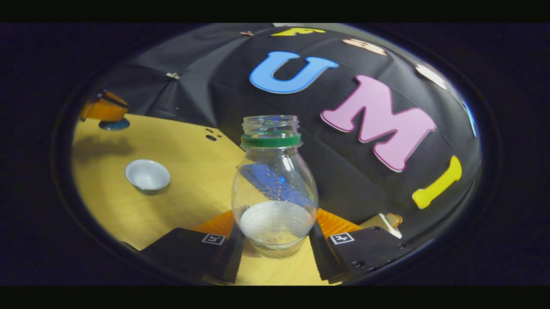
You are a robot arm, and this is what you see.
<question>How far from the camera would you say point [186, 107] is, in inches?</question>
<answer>27.0 in</answer>
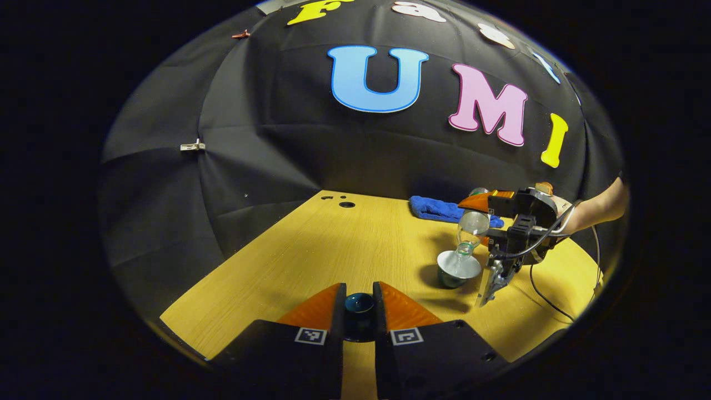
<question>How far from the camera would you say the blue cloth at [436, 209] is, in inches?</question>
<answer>21.6 in</answer>
